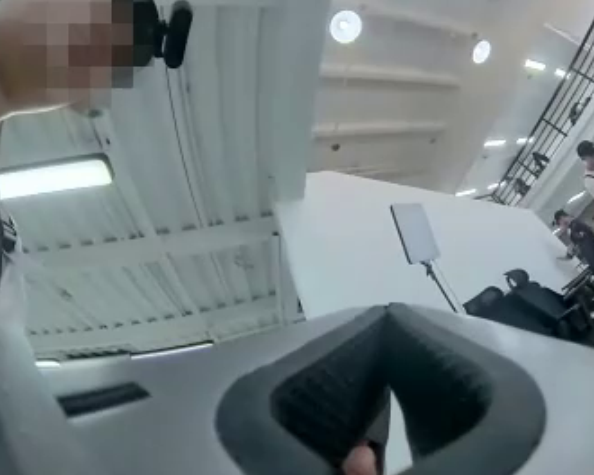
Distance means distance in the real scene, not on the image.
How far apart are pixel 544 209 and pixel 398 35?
5.605m

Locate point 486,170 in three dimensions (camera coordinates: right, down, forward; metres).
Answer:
(5.557, -1.844, 6.534)

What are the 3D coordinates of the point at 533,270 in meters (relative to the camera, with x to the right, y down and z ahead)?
(2.826, 0.576, 2.573)

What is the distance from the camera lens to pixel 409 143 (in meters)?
6.954

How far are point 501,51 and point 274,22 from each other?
21.635 ft

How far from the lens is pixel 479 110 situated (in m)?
5.532

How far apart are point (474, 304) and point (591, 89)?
5.754m

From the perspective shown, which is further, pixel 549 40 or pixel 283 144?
pixel 549 40

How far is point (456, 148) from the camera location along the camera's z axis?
21.726 ft

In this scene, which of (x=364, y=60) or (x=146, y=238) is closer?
(x=146, y=238)

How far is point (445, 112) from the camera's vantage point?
6.268 metres

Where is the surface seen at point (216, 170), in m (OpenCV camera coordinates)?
(-0.683, -0.538, 2.293)

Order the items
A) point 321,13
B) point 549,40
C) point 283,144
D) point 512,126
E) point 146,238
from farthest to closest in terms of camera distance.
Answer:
point 512,126 > point 549,40 > point 146,238 > point 283,144 > point 321,13

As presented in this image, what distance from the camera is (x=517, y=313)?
171.0 cm

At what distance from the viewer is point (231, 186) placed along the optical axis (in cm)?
248.5

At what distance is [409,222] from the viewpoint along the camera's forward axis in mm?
1750

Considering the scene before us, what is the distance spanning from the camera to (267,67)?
1.651 metres

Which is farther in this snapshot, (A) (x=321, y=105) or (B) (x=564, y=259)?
(A) (x=321, y=105)

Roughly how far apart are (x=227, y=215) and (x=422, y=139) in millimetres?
6496

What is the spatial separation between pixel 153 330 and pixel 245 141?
3688mm

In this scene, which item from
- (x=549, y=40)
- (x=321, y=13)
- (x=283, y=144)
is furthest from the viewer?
(x=549, y=40)

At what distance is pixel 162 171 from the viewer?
2184 millimetres

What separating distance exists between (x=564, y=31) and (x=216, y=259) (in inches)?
305.64
